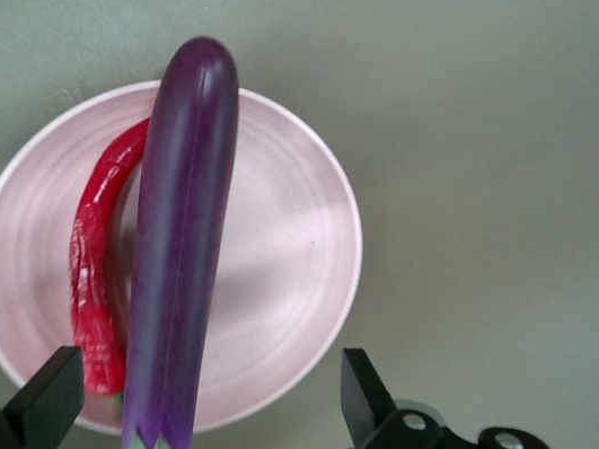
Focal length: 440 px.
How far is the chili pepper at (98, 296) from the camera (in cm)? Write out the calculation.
Real size ≈ 13.1 cm
Edges: (90, 393), (113, 140)
Size in pixels = √((113 - 90)² + (393 - 140)²) = 254 px
Distance = focal length × real size / size in pixels = 440 × 13.1 / 254 = 22.7 cm
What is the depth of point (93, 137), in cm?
21.5
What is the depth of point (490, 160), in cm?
28.8
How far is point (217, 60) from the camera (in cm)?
16.8
